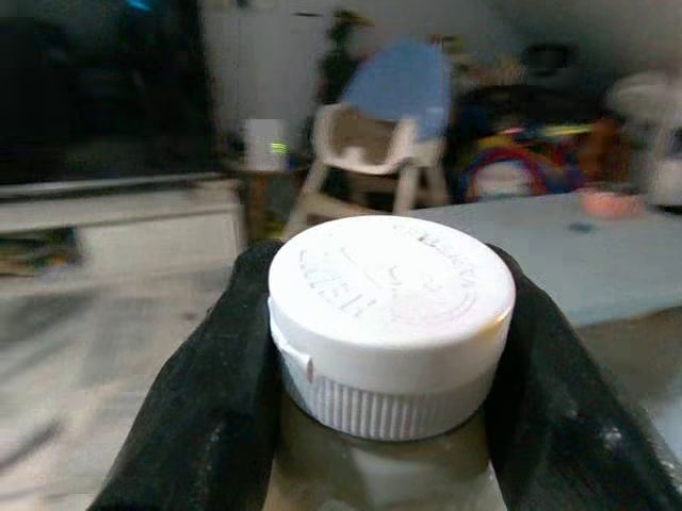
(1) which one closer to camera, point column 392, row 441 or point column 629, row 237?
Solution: point column 392, row 441
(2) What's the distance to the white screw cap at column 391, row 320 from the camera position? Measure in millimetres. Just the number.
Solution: 57
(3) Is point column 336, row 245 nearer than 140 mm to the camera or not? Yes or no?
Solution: yes
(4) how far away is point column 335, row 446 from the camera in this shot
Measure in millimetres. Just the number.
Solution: 64
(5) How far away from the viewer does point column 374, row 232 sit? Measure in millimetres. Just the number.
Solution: 72
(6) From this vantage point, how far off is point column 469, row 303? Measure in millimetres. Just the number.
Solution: 61
